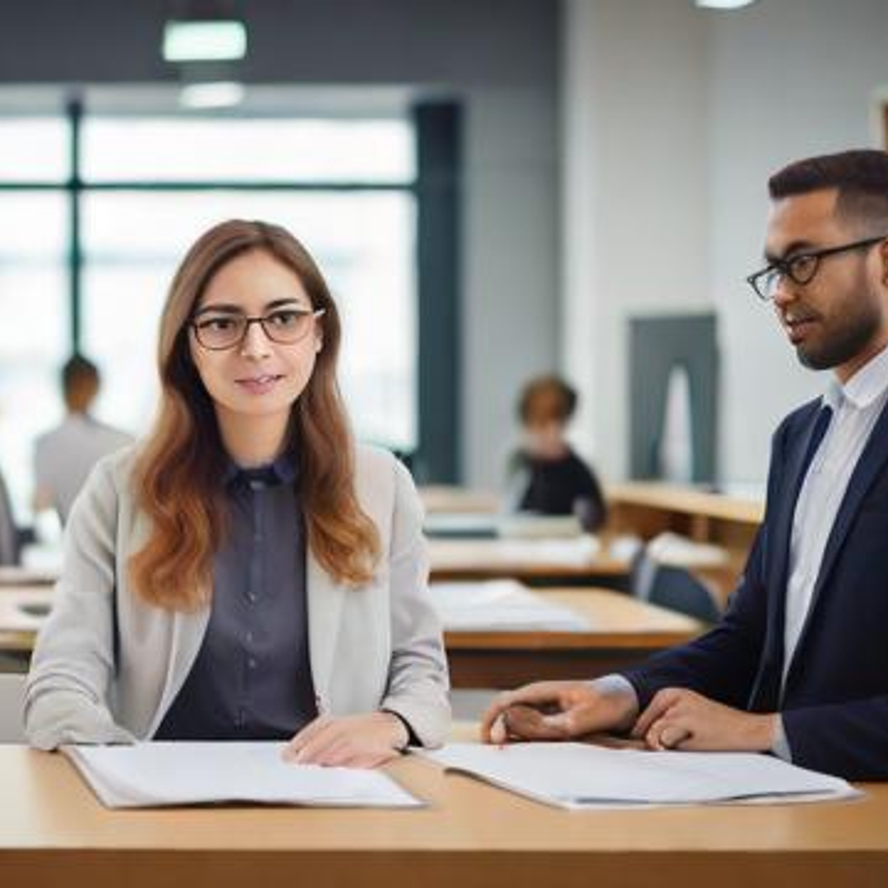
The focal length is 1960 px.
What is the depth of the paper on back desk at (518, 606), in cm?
438.3
